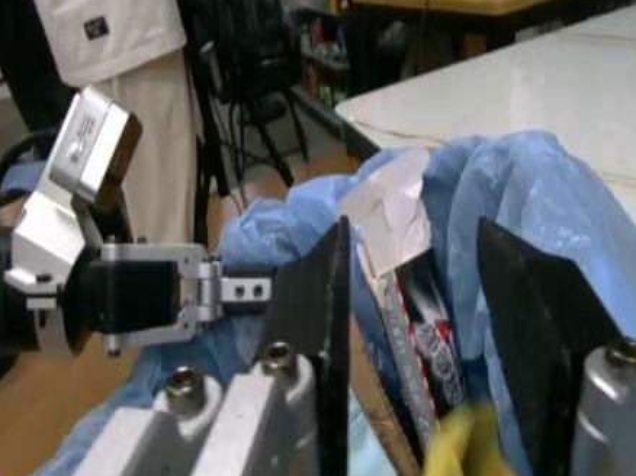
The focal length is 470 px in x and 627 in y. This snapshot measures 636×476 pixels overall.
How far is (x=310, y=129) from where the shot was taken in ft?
10.219

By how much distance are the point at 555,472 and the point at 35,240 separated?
0.776 feet

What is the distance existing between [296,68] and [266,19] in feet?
1.364

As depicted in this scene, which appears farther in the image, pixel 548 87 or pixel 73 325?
pixel 548 87

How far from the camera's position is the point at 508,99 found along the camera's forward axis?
0.571 m

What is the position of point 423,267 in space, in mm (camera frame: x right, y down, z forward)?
(47, 10, 205)

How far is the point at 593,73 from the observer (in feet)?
1.885

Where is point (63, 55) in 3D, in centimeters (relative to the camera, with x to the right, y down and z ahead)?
(-55.4, -29.9, 109.3)

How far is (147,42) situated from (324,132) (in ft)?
6.521

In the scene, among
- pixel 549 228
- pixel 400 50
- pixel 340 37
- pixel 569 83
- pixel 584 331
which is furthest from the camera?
pixel 340 37

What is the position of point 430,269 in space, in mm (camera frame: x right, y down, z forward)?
(51, 10, 206)

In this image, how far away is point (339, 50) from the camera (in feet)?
9.259

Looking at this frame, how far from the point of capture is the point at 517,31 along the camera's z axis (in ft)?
4.184

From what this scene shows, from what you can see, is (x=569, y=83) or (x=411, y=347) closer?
(x=411, y=347)

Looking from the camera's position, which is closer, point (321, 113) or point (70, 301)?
point (70, 301)

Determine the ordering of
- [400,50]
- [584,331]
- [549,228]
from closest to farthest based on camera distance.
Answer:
[584,331] → [549,228] → [400,50]

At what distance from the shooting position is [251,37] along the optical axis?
321.3 cm

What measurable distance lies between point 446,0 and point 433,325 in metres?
1.406

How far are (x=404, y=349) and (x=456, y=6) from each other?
1.370 metres

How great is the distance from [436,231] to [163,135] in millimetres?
1068

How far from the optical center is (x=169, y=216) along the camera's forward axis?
1.228 metres

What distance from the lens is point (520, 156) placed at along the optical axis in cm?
17.4

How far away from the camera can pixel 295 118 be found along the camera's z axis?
3017mm
